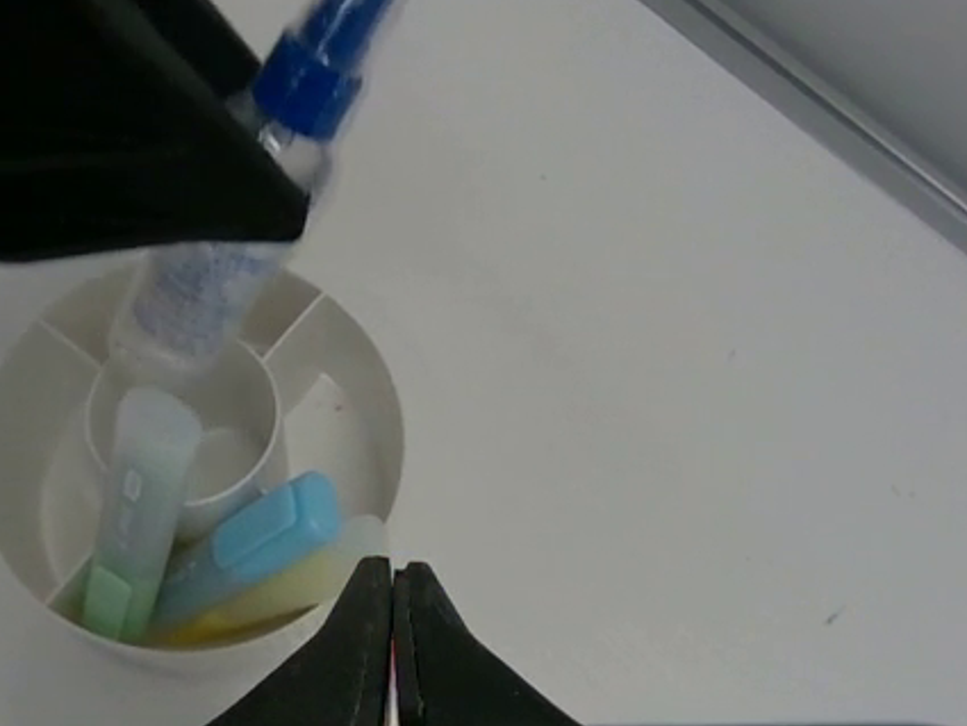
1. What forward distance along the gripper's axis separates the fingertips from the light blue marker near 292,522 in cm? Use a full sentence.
In the gripper's forward direction, the gap from the tips to the light blue marker near 292,522 measures 7.9 cm.
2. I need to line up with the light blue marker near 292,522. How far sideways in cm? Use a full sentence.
The side-to-side move that centers the gripper on the light blue marker near 292,522 is 3.1 cm left.
